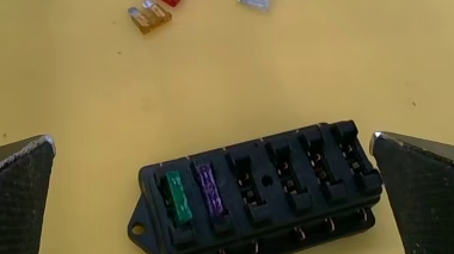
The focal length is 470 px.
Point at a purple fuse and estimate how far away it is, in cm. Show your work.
Position in the image: (209, 186)
Opposite edges: (202, 164), (218, 217)
Size in the image = sqrt((218 - 202)^2 + (217 - 164)^2) = 55 px
Real size: about 2.0 cm
Distance = focal length * real size / size in the image = 470 * 2.0 / 55 = 17.1 cm
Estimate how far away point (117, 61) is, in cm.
23.4
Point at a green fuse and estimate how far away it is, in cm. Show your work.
Position in the image: (175, 180)
Opposite edges: (173, 170), (184, 221)
Size in the image = sqrt((184 - 173)^2 + (221 - 170)^2) = 52 px
Real size: about 1.9 cm
Distance = focal length * real size / size in the image = 470 * 1.9 / 52 = 17.2 cm
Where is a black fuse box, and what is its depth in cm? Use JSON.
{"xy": [222, 210], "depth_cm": 17.1}
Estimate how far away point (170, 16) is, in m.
0.246
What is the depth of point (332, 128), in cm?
19.1
